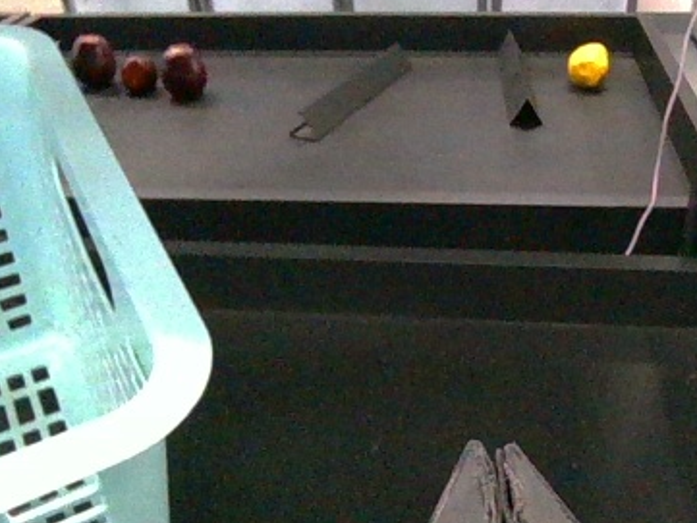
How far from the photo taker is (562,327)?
76.9cm

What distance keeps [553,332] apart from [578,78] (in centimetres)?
70.1

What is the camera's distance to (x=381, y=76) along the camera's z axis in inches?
54.50

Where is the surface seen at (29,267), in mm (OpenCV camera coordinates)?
(-178, 4, 453)

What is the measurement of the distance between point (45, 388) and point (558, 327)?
0.49 metres

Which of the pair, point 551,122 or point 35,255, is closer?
point 35,255

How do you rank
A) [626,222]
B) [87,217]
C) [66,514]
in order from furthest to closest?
1. [626,222]
2. [87,217]
3. [66,514]

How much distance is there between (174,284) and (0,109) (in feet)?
0.70

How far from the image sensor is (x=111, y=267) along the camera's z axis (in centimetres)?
26.5

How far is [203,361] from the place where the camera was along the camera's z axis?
22.0 centimetres

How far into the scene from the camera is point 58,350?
18.68 inches

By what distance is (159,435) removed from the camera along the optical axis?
20.5 centimetres

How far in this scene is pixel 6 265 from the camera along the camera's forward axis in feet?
1.49

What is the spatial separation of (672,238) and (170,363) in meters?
0.72

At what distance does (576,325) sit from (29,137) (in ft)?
1.81

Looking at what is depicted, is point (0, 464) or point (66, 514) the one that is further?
point (66, 514)

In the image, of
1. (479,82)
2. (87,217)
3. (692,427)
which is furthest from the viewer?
(479,82)

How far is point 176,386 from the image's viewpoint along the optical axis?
214 mm

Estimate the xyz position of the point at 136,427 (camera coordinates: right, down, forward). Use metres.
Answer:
(-0.055, 0.044, 0.206)

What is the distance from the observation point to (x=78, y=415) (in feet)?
1.48

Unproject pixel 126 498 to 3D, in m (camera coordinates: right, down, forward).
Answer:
(-0.072, 0.078, 0.255)

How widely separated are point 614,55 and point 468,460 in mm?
1497

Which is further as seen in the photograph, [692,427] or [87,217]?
[692,427]
